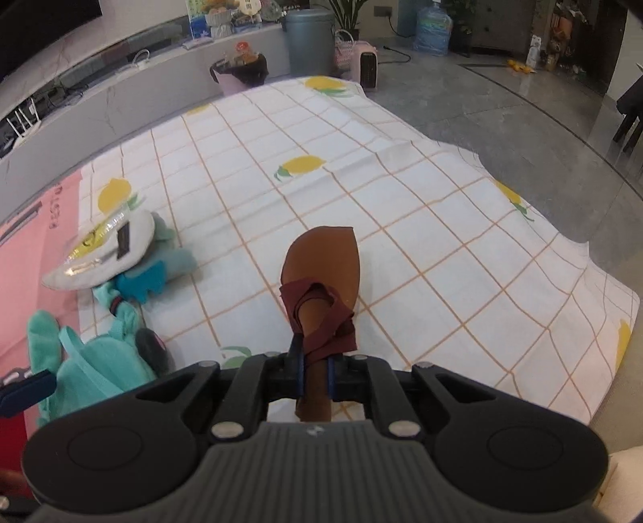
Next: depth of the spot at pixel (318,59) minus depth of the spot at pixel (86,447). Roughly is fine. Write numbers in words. one hundred sixteen centimetres
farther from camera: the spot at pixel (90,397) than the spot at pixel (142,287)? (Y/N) N
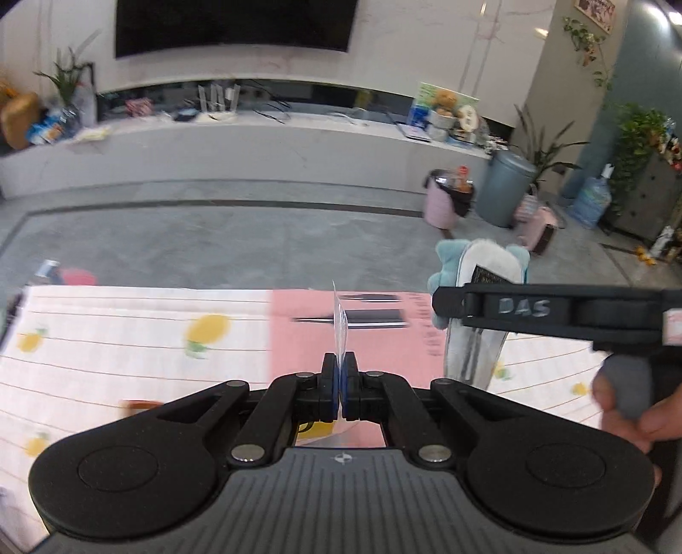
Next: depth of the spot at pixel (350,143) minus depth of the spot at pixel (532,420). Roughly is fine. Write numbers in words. one hundred thirty-four centimetres
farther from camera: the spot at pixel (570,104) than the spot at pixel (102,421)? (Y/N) Y
